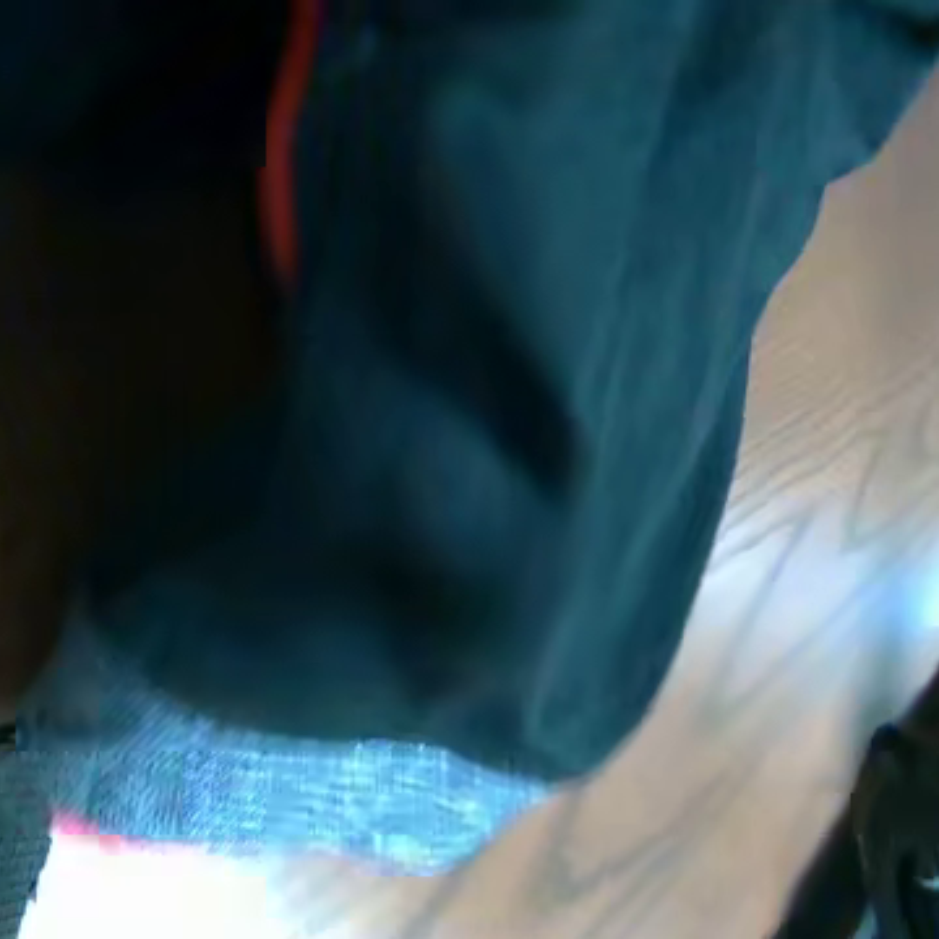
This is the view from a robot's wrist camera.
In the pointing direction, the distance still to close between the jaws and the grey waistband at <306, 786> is 15 millimeters.
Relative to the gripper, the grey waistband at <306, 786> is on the left.
